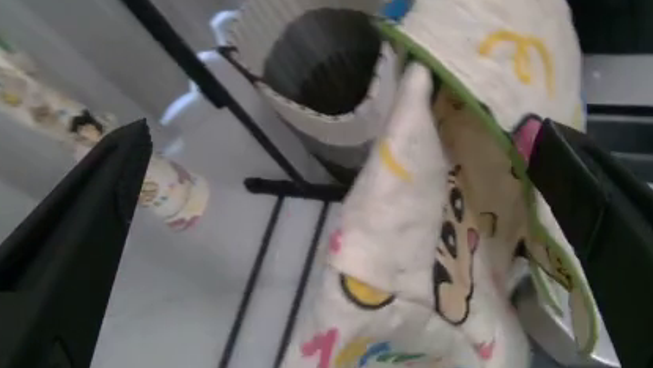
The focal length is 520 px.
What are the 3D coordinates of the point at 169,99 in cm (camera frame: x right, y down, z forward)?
(-53.3, -28.5, 169.3)

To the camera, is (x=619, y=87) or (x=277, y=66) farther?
(x=277, y=66)

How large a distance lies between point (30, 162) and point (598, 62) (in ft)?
4.41

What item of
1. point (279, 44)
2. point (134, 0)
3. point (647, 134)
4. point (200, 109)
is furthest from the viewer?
point (200, 109)

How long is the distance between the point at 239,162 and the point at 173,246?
31.8 cm

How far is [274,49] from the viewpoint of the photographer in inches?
51.16

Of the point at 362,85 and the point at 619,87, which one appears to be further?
the point at 362,85

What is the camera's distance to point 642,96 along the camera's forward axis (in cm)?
42.1

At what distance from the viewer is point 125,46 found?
1.50 m

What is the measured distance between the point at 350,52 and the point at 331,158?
0.34m

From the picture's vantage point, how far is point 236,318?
4.345 ft

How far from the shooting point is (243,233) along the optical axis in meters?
1.45

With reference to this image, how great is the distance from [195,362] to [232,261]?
0.27m

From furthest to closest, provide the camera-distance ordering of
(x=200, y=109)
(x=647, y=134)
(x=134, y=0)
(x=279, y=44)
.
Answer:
(x=200, y=109) > (x=279, y=44) > (x=134, y=0) > (x=647, y=134)

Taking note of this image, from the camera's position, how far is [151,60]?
5.262 ft

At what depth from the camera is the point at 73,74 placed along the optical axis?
1352 millimetres

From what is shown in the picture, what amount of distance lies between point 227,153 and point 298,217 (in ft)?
1.19

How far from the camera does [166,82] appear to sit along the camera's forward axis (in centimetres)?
167.4

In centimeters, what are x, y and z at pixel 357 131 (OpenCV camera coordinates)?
(6.2, -10.4, 100.5)

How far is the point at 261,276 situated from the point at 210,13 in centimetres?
103.7

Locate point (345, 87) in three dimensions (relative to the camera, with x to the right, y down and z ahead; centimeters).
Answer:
(5.3, -27.0, 141.8)

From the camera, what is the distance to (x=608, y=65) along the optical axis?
0.45 m

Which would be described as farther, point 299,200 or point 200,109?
point 200,109
